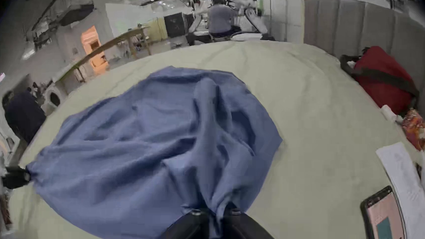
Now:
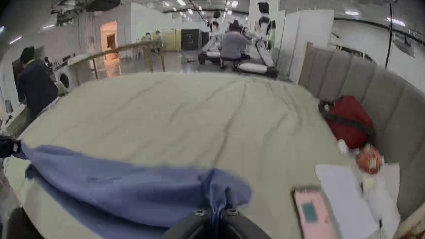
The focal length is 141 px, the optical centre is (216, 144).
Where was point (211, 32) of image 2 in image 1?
[194, 11]
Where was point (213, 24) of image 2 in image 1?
[195, 3]
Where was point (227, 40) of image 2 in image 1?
[213, 14]
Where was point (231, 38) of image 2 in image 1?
[216, 11]
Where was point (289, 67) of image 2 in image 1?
[285, 34]
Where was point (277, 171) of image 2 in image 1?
[337, 170]
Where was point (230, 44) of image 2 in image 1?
[217, 17]
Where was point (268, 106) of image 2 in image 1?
[282, 65]
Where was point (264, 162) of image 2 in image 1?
[311, 157]
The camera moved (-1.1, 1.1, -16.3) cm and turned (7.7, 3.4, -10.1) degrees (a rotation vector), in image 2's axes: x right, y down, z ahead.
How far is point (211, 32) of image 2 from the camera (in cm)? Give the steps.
Same point in image 1: (194, 11)
Lens distortion: too large to triangulate
Depth by eye ≈ 280.6 cm
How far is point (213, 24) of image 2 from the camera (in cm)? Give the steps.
Same point in image 1: (195, 3)
Lens distortion: too large to triangulate
Depth by eye ≈ 261.1 cm
